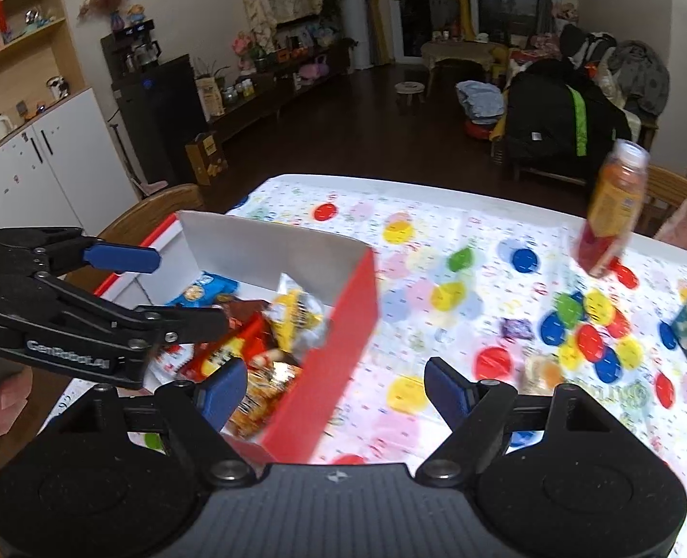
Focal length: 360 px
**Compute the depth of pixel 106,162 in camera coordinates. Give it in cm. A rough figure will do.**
Roughly 162 cm.

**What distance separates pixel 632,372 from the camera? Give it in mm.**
It's 304 mm away.

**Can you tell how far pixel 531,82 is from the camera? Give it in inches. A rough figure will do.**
It's roughly 57 in from the lens.

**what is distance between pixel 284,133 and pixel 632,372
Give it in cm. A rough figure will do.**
They're about 288 cm apart.

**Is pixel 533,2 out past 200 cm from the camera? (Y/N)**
Y

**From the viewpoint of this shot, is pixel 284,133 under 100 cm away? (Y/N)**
N

